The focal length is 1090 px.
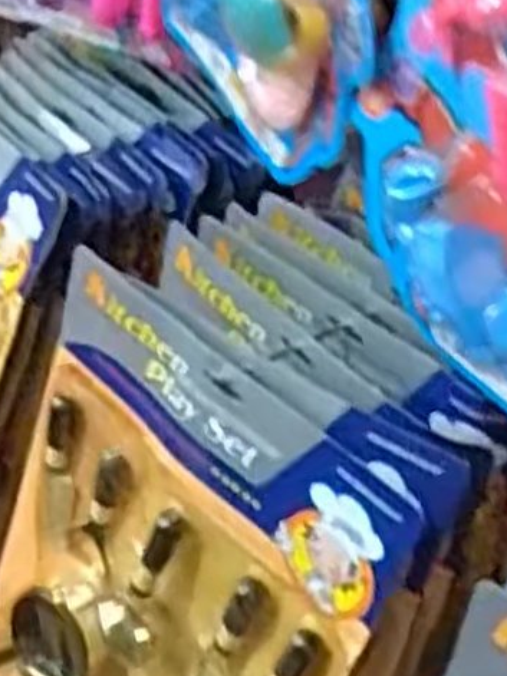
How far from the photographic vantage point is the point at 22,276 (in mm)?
811

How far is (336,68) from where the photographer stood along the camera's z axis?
42.4 cm

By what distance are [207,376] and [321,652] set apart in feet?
0.57

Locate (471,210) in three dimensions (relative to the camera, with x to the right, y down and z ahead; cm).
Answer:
(7.6, -4.5, 38.0)

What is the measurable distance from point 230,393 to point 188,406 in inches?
1.39

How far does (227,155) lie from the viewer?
0.87 metres

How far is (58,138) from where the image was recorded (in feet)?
2.86

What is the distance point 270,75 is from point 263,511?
0.951 ft

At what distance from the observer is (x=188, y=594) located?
723 mm

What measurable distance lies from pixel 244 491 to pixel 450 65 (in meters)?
0.35

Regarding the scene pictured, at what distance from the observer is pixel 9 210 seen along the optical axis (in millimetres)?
834

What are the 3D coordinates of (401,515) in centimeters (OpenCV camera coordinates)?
(8.1, 9.6, 61.1)

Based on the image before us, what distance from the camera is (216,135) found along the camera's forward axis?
885 mm

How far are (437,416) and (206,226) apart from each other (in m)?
0.22

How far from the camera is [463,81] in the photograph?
37.4 centimetres

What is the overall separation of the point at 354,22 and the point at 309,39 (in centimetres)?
1.9

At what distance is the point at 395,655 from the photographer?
68.1 cm

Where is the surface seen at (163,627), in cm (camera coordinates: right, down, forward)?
(-5.9, 18.7, 73.8)
